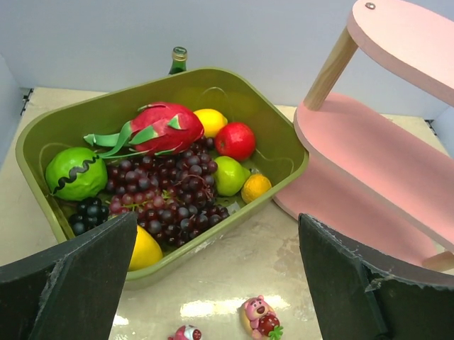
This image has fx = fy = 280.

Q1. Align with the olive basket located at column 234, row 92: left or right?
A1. right

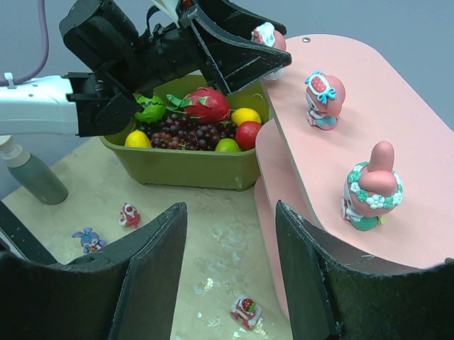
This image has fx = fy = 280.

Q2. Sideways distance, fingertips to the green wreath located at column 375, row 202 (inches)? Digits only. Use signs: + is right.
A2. 4.1

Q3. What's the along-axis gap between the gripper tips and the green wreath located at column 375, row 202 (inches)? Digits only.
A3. 1.3

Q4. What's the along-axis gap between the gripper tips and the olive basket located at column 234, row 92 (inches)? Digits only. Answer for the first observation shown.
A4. 15.8

